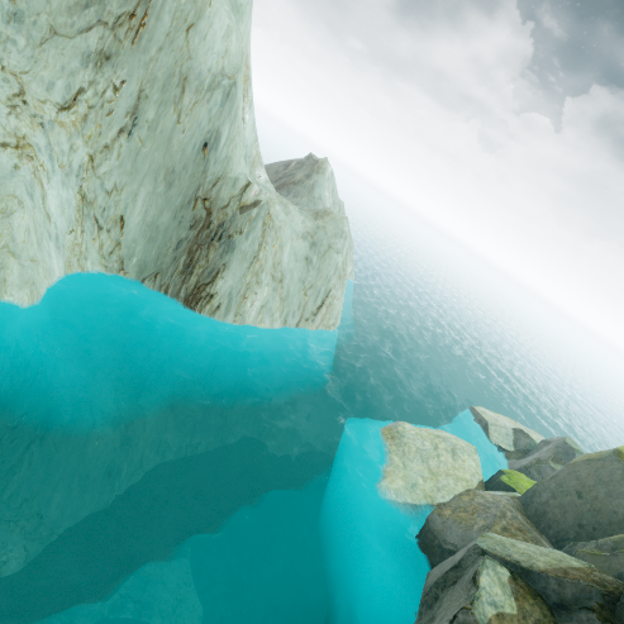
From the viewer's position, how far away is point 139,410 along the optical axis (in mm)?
18617

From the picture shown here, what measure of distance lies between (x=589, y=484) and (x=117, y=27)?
1011 inches

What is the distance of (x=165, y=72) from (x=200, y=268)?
8291mm

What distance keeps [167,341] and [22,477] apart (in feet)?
26.0

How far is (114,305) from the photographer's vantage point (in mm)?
19451

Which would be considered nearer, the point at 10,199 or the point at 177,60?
the point at 10,199

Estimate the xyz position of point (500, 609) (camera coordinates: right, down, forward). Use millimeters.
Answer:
(4201, 6637, 8466)

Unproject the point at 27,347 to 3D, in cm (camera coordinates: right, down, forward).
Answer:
(-1027, 134, 1485)

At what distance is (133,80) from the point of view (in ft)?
57.7

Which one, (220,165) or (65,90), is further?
(220,165)

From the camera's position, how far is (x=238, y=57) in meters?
19.3

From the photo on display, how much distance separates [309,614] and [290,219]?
1927cm

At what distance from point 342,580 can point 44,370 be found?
13.7 m

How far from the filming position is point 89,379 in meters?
16.9

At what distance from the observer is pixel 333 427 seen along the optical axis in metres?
33.1

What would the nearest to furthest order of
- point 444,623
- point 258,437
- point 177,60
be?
point 444,623 < point 177,60 < point 258,437

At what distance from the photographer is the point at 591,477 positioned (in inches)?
593

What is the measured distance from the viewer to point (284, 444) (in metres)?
25.7

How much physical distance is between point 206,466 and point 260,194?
14.7 meters

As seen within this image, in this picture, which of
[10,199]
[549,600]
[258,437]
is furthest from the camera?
[258,437]

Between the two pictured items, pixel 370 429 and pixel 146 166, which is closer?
pixel 146 166

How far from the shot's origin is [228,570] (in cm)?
1408

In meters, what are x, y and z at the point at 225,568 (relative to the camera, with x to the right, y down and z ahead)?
(-3.10, 9.29, 14.07)
